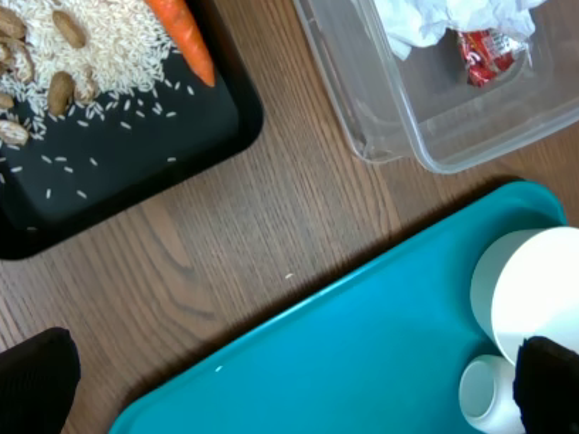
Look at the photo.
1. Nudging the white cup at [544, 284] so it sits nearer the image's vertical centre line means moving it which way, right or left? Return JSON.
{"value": "left"}
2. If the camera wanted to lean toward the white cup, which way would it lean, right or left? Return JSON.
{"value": "right"}
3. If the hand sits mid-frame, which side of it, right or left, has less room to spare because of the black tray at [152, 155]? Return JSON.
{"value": "left"}
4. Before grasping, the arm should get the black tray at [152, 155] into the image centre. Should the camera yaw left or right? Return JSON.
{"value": "left"}
